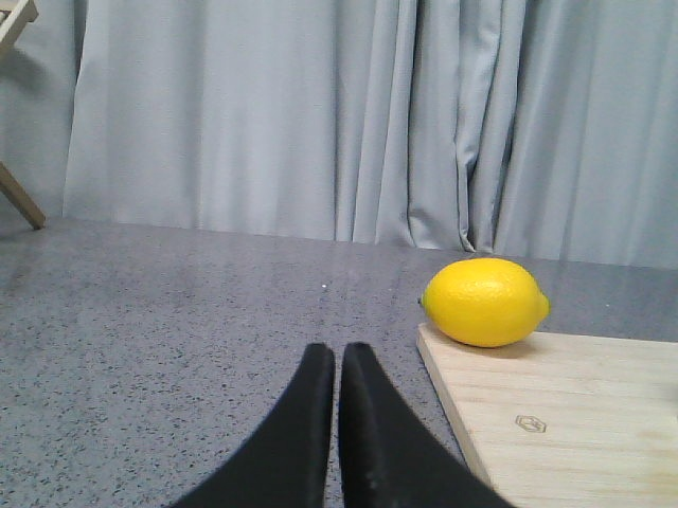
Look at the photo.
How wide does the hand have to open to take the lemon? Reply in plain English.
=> The lemon is approximately 77 mm in width.
